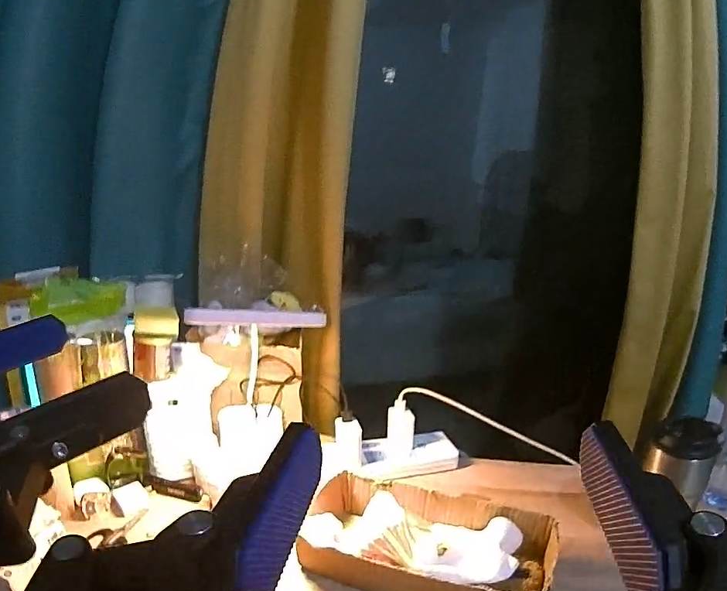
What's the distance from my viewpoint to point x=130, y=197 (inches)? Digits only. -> 29.0
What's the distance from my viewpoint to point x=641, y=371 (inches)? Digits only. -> 37.3
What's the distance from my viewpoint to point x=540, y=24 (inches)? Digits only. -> 40.5
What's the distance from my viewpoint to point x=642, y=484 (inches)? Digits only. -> 3.4
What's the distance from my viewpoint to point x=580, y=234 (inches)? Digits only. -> 45.4
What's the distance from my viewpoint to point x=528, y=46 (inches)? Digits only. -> 40.9
